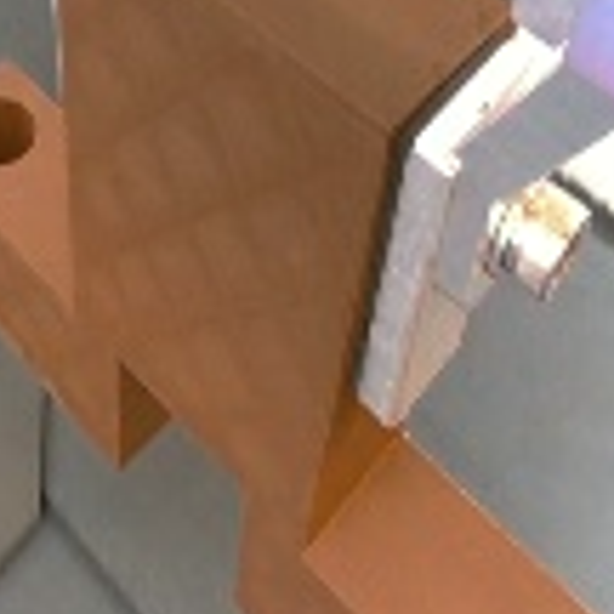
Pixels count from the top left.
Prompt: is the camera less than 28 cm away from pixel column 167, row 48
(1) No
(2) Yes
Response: 2

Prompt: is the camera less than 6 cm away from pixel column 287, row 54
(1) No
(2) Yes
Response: 1

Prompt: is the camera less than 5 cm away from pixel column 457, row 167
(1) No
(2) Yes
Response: 1

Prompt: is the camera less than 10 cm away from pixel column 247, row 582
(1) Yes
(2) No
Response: 2

